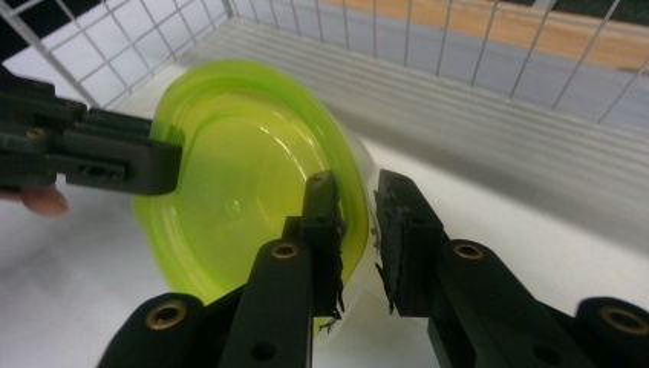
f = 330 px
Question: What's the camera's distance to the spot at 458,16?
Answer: Roughly 30.3 cm.

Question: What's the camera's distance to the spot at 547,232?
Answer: Roughly 16.6 cm.

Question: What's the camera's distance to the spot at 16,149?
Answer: Roughly 11.4 cm.

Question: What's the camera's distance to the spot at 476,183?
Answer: Roughly 18.7 cm.

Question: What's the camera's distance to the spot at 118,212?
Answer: Roughly 22.7 cm.

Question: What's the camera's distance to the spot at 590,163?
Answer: Roughly 18.4 cm.

